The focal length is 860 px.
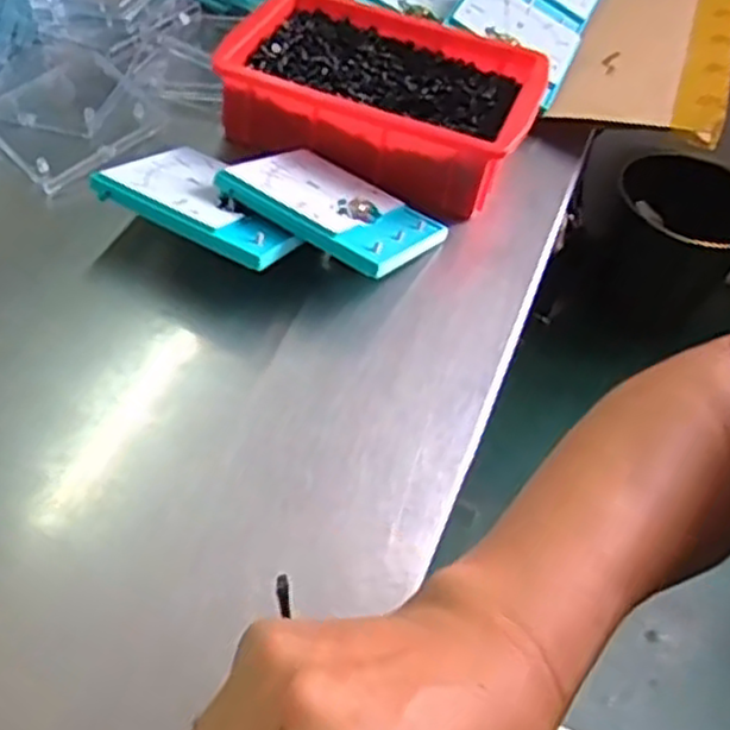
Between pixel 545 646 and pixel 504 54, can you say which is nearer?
pixel 545 646

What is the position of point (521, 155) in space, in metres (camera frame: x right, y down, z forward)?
(0.111, -0.151, 0.619)

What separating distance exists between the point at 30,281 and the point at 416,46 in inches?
12.60

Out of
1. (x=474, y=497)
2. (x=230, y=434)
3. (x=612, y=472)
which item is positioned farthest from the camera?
(x=474, y=497)

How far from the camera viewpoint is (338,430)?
43.4 centimetres

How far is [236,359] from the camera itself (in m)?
0.453

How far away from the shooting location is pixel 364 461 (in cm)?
42.3

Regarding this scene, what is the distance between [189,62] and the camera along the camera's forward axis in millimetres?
586

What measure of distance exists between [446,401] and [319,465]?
0.079m

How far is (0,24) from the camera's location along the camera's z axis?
59.9 centimetres

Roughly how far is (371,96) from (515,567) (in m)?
0.384

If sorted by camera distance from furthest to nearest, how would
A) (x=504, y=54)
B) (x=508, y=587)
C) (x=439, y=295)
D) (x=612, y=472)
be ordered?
(x=504, y=54)
(x=439, y=295)
(x=612, y=472)
(x=508, y=587)

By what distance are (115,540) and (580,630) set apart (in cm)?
20.5

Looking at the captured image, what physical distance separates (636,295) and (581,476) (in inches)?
59.06

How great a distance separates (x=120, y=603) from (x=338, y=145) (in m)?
0.312

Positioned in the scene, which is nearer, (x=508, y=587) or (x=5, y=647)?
(x=508, y=587)

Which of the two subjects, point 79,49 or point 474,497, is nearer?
point 79,49

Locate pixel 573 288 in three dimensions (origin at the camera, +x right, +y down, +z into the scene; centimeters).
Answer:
(40.6, -15.5, 173.1)

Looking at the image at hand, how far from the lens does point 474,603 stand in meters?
0.270

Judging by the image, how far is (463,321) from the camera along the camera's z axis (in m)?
0.499

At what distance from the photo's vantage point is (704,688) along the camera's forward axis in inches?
44.38

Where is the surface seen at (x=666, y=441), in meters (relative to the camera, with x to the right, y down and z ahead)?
(0.111, 0.027, 0.335)

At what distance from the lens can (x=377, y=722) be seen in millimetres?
215
